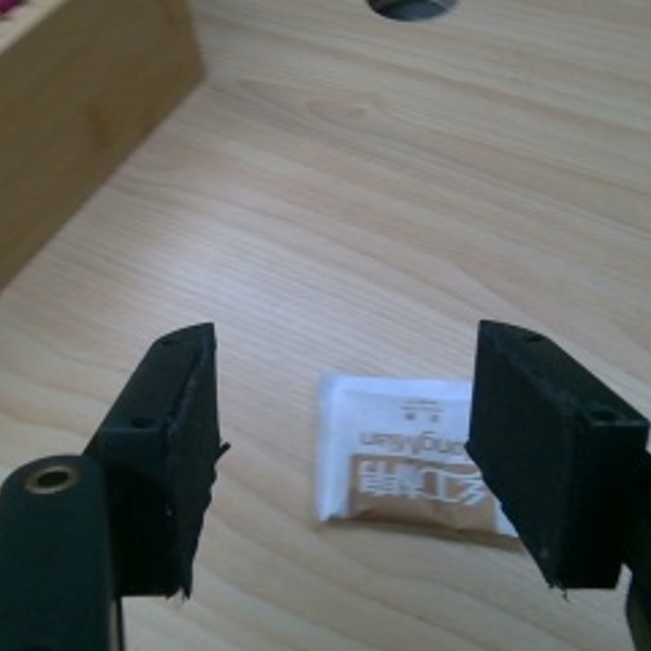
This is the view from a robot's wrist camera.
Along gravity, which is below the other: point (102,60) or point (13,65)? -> point (102,60)
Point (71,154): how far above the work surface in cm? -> 2.4 cm
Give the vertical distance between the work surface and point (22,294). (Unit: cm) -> 0.0 cm
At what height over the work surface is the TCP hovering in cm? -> 8.7 cm
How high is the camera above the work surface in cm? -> 18.7 cm
